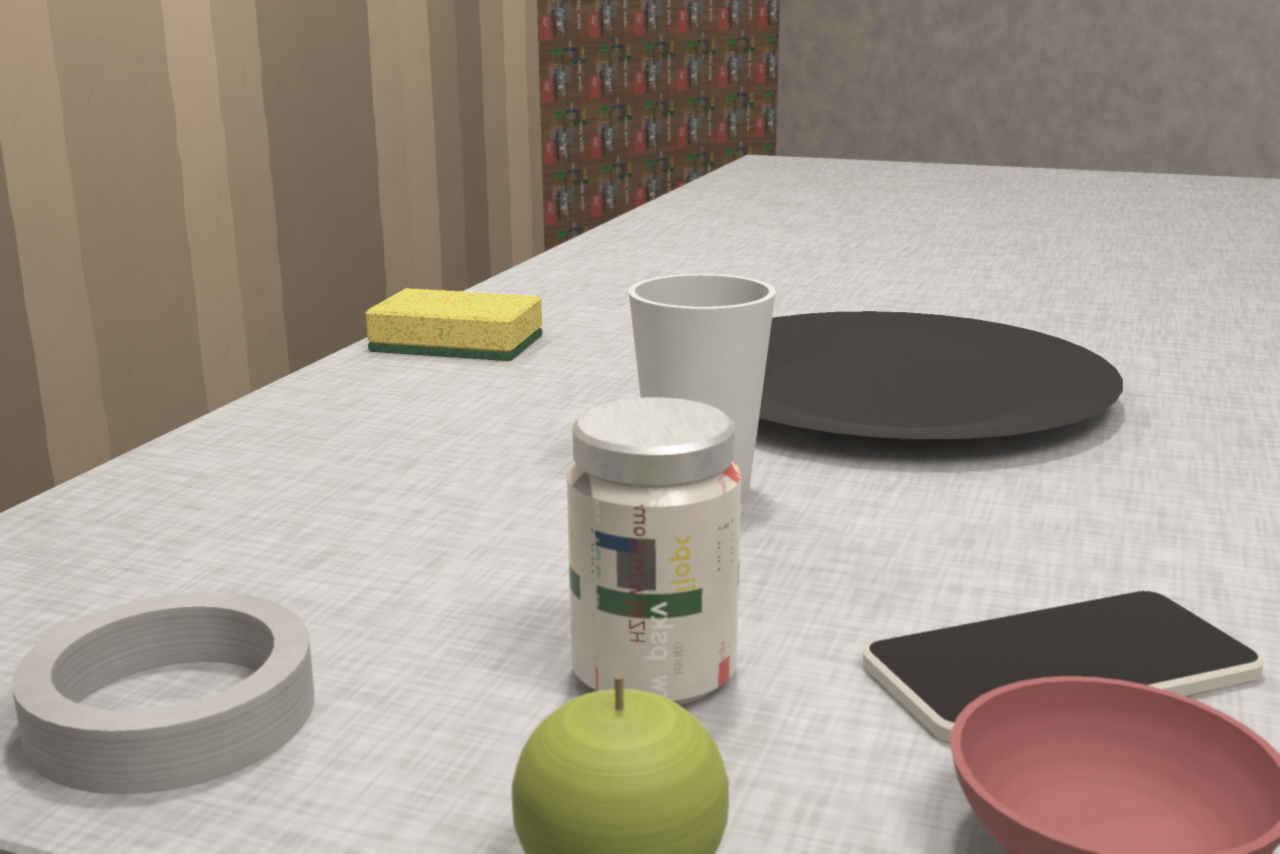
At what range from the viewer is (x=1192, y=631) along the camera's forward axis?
53.2 centimetres

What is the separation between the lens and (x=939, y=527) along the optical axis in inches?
25.58

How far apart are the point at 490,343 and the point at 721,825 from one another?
1.878 feet

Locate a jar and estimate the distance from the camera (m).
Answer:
(654, 547), 0.469 m

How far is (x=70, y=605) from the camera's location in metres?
0.58

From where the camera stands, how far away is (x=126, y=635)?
516 millimetres

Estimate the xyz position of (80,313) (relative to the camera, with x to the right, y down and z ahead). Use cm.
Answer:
(-46.7, -9.5, 113.7)

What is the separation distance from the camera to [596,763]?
1.211 ft

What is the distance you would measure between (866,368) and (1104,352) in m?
0.18

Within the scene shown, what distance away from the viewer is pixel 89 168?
1129mm

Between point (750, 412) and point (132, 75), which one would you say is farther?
point (132, 75)

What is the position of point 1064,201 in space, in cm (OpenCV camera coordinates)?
(46.3, -24.6, 148.5)

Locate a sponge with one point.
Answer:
(455,324)

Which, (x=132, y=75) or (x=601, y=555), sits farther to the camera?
(x=132, y=75)

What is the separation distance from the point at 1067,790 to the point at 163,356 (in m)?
1.00

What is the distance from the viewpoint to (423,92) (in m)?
1.62

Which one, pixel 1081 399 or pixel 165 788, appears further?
pixel 1081 399

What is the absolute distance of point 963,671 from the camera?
0.50 metres

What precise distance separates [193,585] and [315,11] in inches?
37.73
